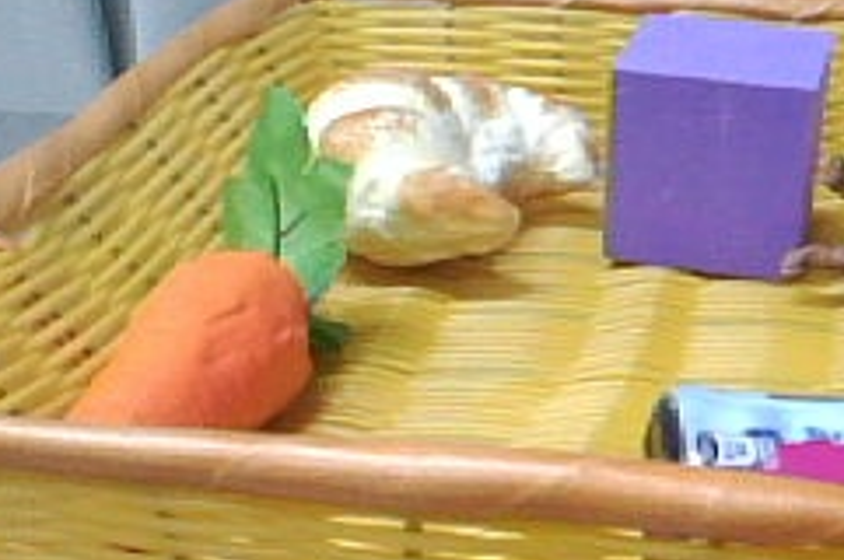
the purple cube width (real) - 0.061 m
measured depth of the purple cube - 0.490 m
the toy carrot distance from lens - 0.381 m
